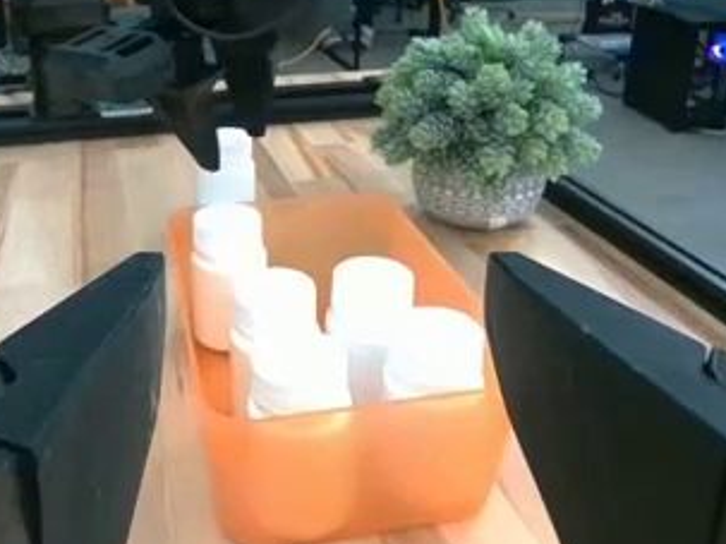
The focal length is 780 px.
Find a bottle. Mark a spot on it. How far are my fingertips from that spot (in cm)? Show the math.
Where the fingertips would meet: at (342, 296), depth ≈ 10.9 cm
Bottle: at (228, 224), depth ≈ 40.4 cm
Forward = object depth − fingertip depth = 40.4 − 10.9 = 29.5 cm
Right of the fingertips ≈ -3.0 cm
Down from the fingertips ≈ 1.3 cm
Straight-line distance = √(forward² + right² + down²) = √(29.5² + (-3.0)² + 1.3²) = 29.7 cm
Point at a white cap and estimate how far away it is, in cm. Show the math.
Pixel: (298, 358)
Opposite edges: (251, 377), (346, 367)
Size in the image = √((346 − 251)² + (377 − 367)²) = 96 px
True size ≈ 3.8 cm
Distance from the camera = focal length × true size ÷ size in the image = 780 × 3.8 ÷ 96 = 30.9 cm
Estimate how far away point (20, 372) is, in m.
0.070
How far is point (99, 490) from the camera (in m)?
0.075
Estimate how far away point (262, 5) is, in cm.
36.4
